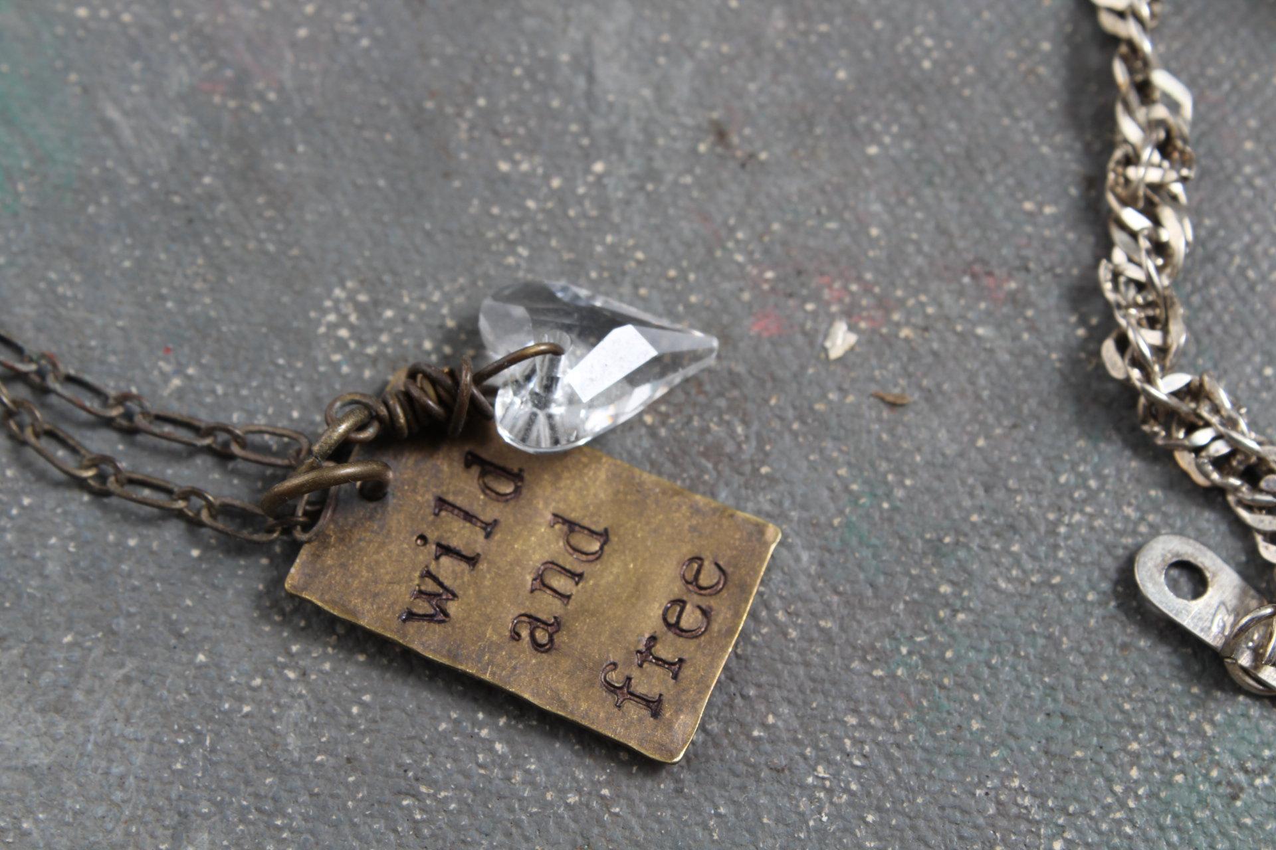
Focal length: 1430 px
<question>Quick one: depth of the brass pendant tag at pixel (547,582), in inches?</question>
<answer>3.2 in</answer>
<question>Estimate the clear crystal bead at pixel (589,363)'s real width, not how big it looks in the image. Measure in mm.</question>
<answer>9 mm</answer>
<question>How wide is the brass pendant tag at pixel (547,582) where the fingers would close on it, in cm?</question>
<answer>1.4 cm</answer>
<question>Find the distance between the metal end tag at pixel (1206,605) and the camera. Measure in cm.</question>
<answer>8.3 cm</answer>
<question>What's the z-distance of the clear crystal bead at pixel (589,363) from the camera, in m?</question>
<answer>0.081 m</answer>
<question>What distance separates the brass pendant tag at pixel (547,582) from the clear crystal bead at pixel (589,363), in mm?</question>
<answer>13 mm</answer>
